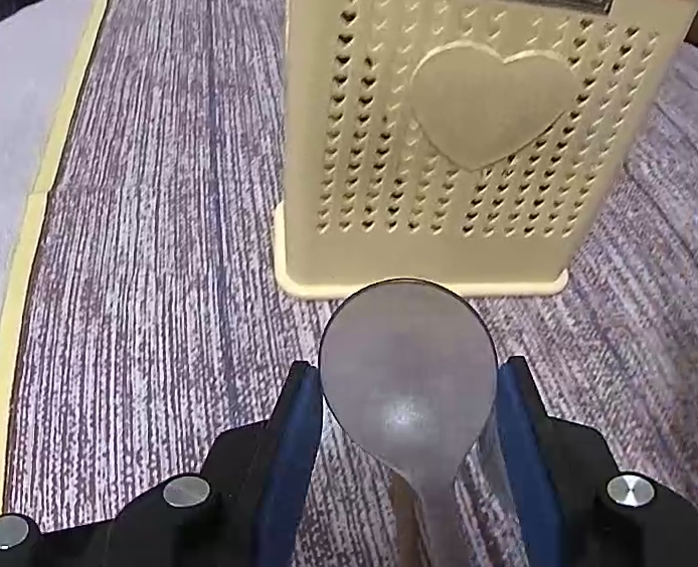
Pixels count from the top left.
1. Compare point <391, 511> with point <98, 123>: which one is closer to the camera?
point <391, 511>
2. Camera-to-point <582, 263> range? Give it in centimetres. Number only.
28.8
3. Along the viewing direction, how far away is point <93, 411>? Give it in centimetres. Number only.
20.8
